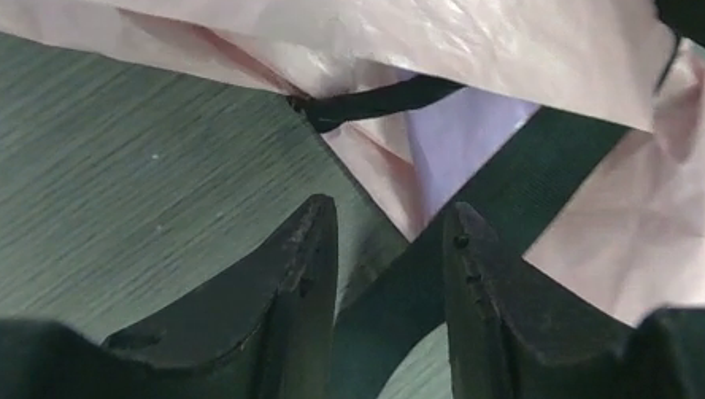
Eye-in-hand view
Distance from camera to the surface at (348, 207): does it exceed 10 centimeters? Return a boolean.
true
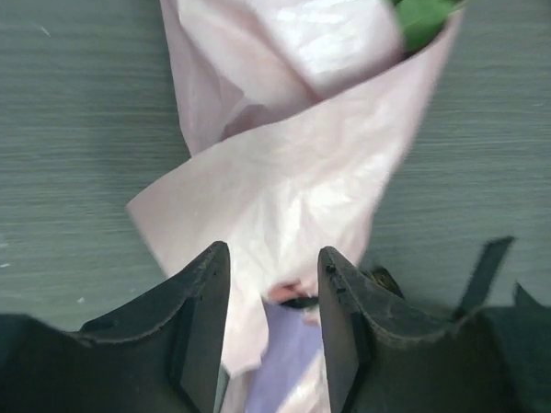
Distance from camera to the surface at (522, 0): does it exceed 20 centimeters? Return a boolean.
true
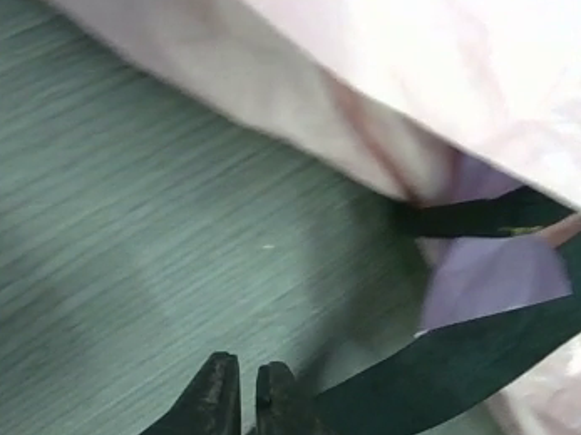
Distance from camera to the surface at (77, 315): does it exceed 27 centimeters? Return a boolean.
false
